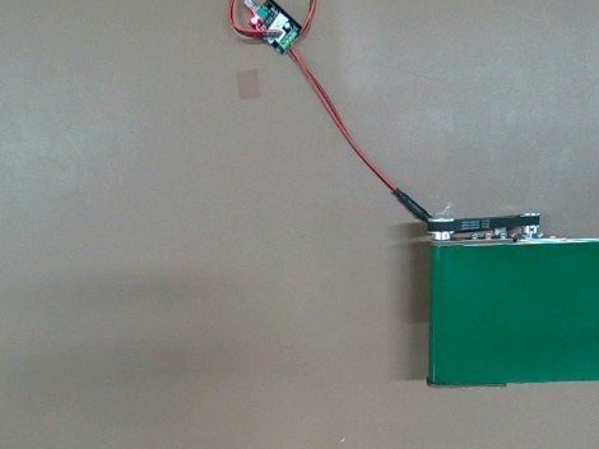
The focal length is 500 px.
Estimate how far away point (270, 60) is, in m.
0.54
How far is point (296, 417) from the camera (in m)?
0.62
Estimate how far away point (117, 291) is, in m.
0.60
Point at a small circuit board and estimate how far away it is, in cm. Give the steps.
Pixel: (278, 21)
Endpoints: (257, 6), (292, 42)
Apparent span = sqrt((292 - 257)**2 + (42 - 6)**2) = 50 px
True span ~ 5.2 cm
Depth = focal length * true span / apparent span = 500 * 5.2 / 50 = 52.0 cm
